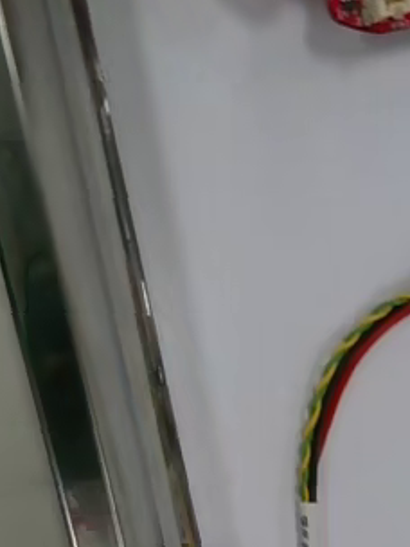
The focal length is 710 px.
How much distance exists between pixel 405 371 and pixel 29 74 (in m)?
0.107

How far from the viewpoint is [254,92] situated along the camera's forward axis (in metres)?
0.156

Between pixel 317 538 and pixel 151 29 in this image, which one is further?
pixel 317 538

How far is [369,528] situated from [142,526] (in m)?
0.060

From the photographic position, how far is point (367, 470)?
0.571 feet

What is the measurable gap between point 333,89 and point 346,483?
0.094m

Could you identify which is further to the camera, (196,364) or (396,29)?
(196,364)

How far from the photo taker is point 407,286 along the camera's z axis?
0.545ft

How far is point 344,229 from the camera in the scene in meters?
0.163

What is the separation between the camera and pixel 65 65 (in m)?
0.145

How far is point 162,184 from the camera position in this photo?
6.25 inches

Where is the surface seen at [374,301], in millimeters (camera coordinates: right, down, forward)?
(39, 7, 166)

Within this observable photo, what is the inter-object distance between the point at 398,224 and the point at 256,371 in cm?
4.7

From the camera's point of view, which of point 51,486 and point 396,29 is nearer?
point 396,29

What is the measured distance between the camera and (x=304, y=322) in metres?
0.166

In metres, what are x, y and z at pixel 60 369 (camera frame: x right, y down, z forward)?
(-0.028, 0.019, 0.135)

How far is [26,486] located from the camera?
6.84 inches

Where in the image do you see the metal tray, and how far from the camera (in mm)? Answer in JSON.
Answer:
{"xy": [40, 277], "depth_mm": 131}
